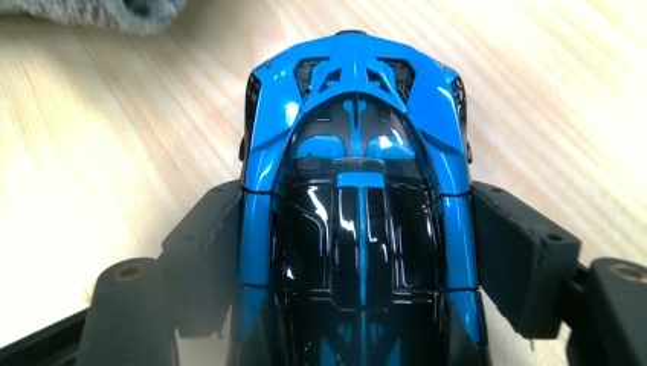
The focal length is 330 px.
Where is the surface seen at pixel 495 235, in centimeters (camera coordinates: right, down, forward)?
(3.9, 1.2, 7.4)

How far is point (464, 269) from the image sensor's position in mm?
76

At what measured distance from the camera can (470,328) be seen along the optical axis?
72 mm

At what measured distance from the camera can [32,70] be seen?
5.44 inches

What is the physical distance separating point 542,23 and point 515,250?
4.54 inches

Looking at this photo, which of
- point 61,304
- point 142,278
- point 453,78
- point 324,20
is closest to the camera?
point 142,278

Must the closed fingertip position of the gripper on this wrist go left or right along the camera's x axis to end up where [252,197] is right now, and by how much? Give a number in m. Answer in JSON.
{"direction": "left", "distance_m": 0.026}

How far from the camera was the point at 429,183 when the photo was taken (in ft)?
0.257

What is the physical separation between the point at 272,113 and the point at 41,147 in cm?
10.5

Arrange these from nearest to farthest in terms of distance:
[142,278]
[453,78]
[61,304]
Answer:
[142,278] → [453,78] → [61,304]

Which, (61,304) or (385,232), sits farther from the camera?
(61,304)

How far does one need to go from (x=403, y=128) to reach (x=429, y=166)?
0.011 metres

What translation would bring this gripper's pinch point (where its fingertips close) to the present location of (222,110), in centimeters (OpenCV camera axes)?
(-4.8, -3.4, 1.6)

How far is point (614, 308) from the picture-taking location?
5.0 centimetres

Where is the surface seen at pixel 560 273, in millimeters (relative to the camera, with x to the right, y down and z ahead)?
(45, 17, 62)

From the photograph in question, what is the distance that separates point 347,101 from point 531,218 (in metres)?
0.049

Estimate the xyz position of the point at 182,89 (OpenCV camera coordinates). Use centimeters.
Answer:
(-5.6, -3.7, 13.2)

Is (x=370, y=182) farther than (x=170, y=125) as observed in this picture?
No

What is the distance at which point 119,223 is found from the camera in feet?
0.381

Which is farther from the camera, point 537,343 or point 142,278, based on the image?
point 537,343

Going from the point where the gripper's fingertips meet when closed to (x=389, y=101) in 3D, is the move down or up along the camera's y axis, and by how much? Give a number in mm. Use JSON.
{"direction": "up", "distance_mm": 27}

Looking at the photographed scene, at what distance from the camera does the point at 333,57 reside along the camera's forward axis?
0.087m

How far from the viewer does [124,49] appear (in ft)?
0.457

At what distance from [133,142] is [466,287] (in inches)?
4.83

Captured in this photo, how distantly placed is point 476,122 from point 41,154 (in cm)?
16.5

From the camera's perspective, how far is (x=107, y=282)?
0.057 metres

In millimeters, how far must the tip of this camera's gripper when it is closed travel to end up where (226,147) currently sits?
50
